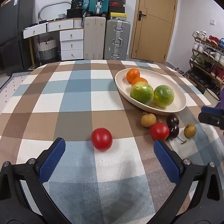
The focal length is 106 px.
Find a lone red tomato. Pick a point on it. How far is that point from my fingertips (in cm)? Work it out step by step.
Where the fingertips would meet: pixel (108, 135), depth ≈ 13.1 cm
Lone red tomato: pixel (101, 139), depth ≈ 13.1 cm
Forward = object depth - fingertip depth = 13.1 - 13.1 = 0.0 cm
Right of the fingertips ≈ -0.9 cm
Down from the fingertips ≈ 0.5 cm
Total distance = sqrt(forward^2 + right^2 + down^2) = sqrt(0.0^2 + (-0.9)^2 + 0.5^2) = 1.0 cm
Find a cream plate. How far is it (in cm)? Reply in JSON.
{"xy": [177, 86], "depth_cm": 26.5}
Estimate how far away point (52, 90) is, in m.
0.240
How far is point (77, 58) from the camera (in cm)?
142.3
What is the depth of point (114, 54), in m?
1.422
